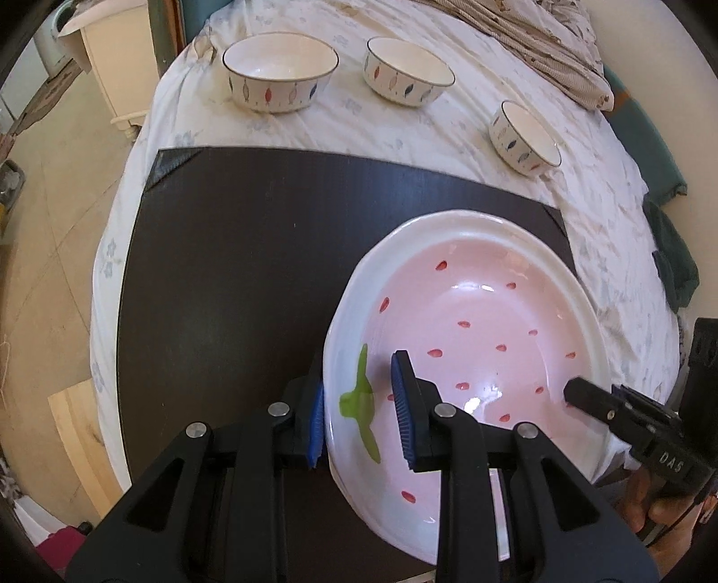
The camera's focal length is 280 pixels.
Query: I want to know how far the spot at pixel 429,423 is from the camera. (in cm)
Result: 7.1
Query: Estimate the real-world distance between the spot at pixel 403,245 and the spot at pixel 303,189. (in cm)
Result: 12.7
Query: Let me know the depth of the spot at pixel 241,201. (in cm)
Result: 19.0
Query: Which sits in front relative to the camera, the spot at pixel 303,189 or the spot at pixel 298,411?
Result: spot at pixel 298,411
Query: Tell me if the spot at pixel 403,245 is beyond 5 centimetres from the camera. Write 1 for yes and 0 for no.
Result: 1
